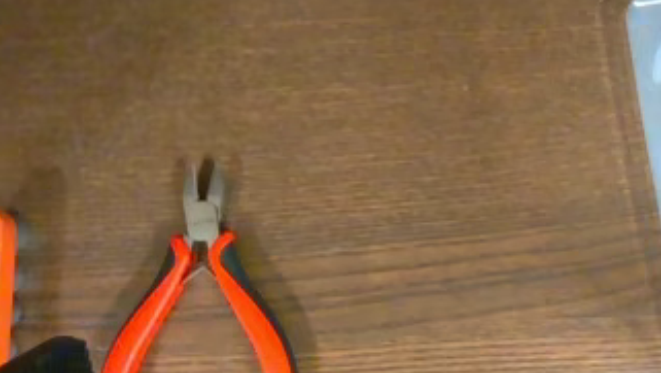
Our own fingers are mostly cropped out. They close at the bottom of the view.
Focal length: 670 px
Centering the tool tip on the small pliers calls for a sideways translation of 8.2cm left.
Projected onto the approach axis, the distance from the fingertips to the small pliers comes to 14.3cm.
